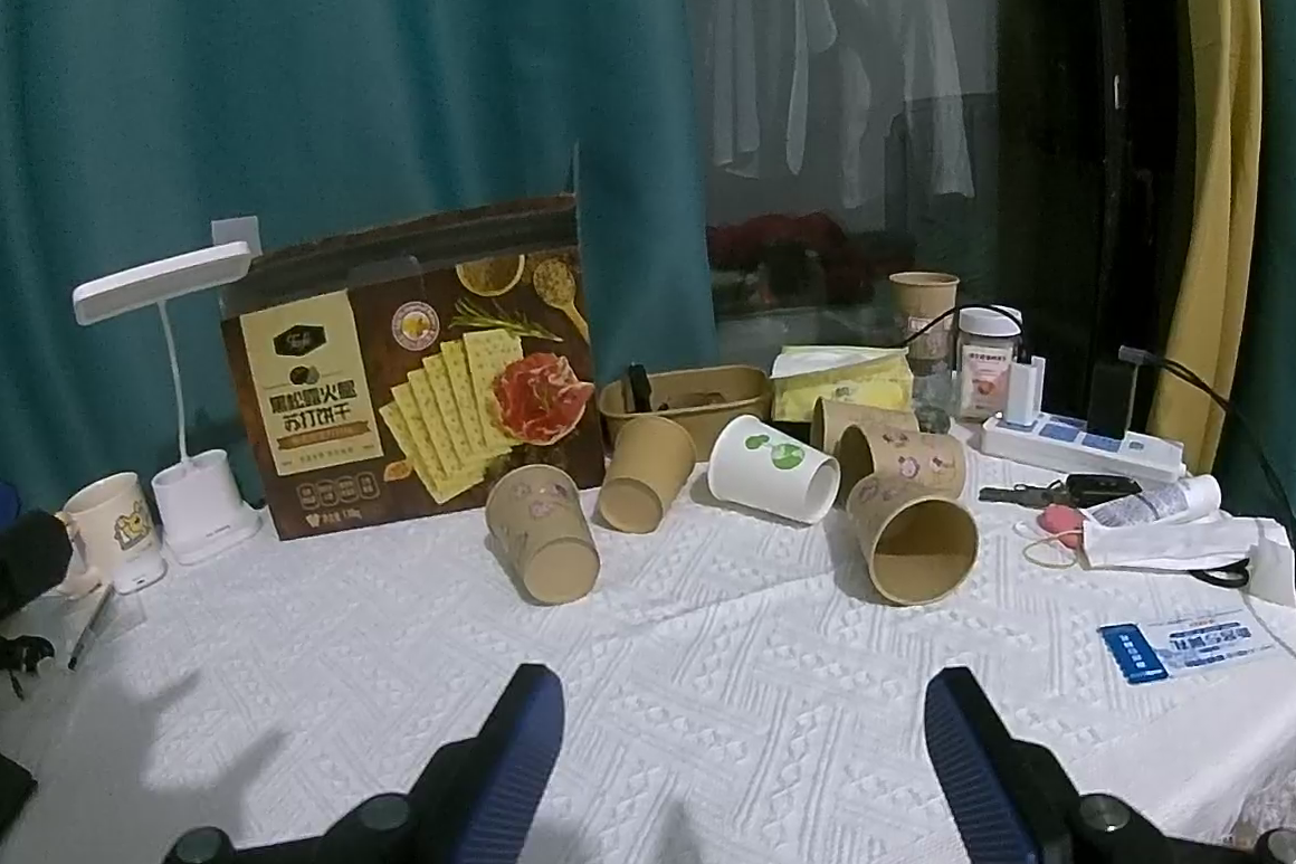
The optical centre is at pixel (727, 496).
<question>in camera coordinates (x right, y down, z forward), what is the position of the brown cup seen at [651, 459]? use cm.</question>
<answer>(-7.2, -2.8, 55.1)</answer>
